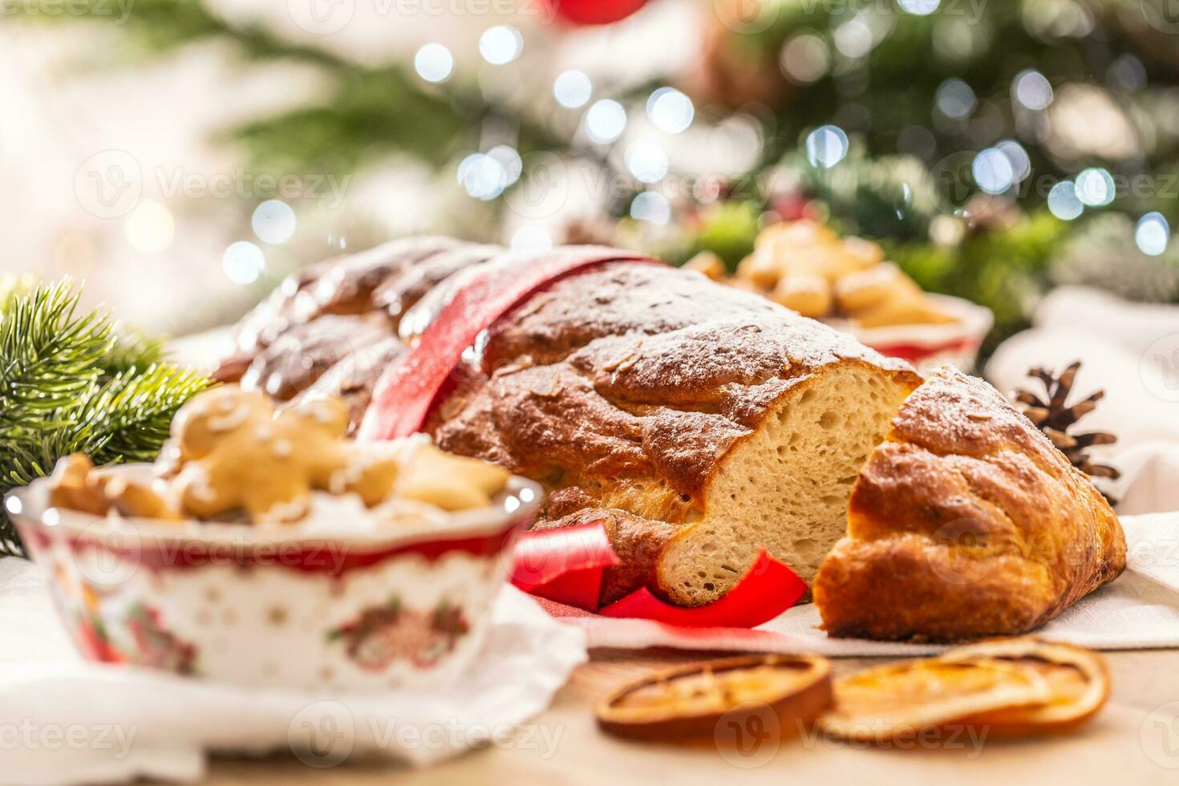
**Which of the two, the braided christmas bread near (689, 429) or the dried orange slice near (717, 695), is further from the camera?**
The braided christmas bread.

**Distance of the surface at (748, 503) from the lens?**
Roughly 546 mm.

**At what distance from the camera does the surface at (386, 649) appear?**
Roughly 439 mm.

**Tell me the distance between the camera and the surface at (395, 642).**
Roughly 440 mm.

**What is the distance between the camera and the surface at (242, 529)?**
Roughly 425 mm.

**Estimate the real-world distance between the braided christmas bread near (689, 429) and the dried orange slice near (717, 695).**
Roughly 117 mm.

